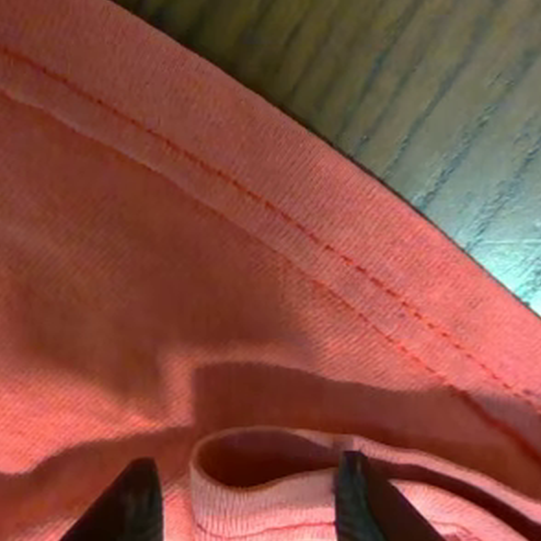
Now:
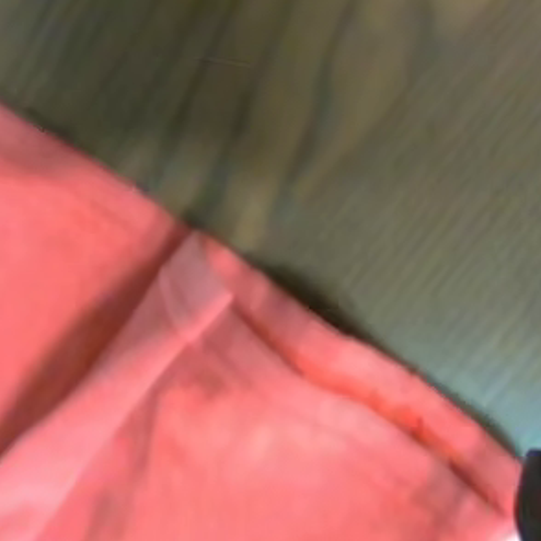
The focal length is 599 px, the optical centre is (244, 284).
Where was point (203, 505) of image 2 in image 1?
out of view
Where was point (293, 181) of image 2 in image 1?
out of view
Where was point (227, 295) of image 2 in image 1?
out of view
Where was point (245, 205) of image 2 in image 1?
out of view
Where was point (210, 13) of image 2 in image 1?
out of view
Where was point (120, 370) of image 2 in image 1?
out of view
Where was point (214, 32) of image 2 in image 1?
out of view
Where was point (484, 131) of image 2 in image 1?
out of view
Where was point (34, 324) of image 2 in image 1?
out of view
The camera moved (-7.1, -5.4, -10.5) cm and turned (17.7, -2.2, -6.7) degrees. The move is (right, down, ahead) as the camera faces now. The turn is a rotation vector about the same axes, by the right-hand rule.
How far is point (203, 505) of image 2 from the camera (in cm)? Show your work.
Match in image 1: out of view, so can't triangulate
Depth ≈ 20.9 cm
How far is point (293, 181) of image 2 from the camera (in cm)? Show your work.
Match in image 1: out of view, so can't triangulate
Depth ≈ 20.0 cm
